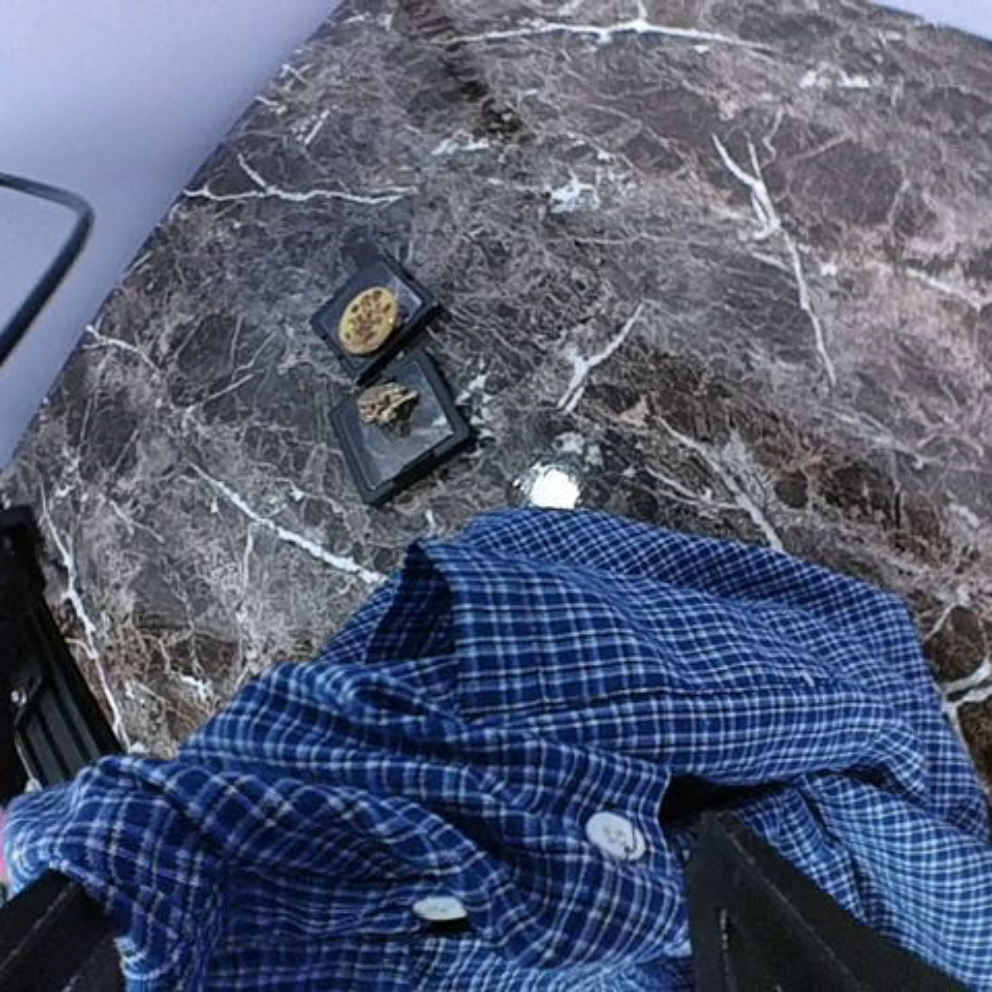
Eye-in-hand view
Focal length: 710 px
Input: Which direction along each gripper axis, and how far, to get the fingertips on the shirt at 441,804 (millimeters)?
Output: 3 to the right, then 23 down, then 29 forward
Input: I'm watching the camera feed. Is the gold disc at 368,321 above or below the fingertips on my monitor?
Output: Above.
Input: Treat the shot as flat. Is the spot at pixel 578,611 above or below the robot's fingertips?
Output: Above.
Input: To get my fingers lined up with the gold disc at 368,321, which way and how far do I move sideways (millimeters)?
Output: 35 to the left
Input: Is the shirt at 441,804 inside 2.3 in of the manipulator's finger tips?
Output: Yes.
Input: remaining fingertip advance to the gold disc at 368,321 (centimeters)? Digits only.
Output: 35.7
